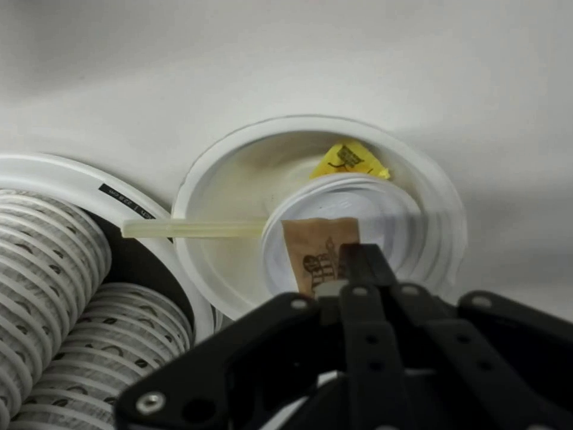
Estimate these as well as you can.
What's the distance to the brown paper located at column 319, row 242 from the camera position?
(A) 679 millimeters
(B) 349 millimeters
(C) 180 millimeters
C
What's the distance to the white bowl located at column 239, row 191 from the camera position?
(A) 255 millimeters
(B) 470 millimeters
A
What's the distance to the yellow wrapper located at column 349, row 161 from the camera position?
(A) 86 millimeters
(B) 230 millimeters
(C) 141 millimeters
B
What's the distance to the pale stick located at column 197, row 229 from the camera position?
(A) 131 millimeters
(B) 228 millimeters
B
What's the distance to the point at column 475, row 116 from the camera position?
(A) 111 millimeters
(B) 1027 millimeters
(C) 233 millimeters
(D) 489 millimeters
C
